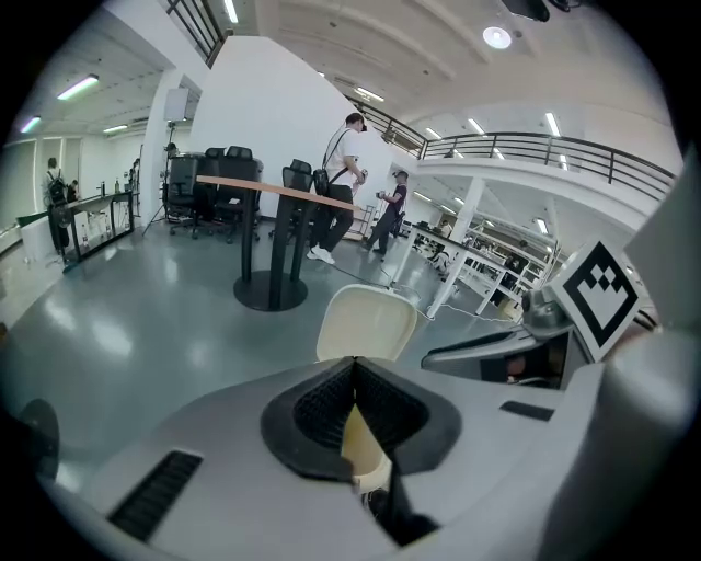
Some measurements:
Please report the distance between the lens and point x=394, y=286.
Approximately 6.3 feet
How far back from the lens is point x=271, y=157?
Approximately 7.2 feet
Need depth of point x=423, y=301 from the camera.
Approximately 5.9 feet
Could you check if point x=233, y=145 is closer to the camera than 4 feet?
No
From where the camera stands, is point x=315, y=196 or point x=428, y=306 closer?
Point x=315, y=196
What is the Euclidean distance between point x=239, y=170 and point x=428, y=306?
Approximately 9.3 feet
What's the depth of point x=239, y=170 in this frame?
Approximately 5.3 feet
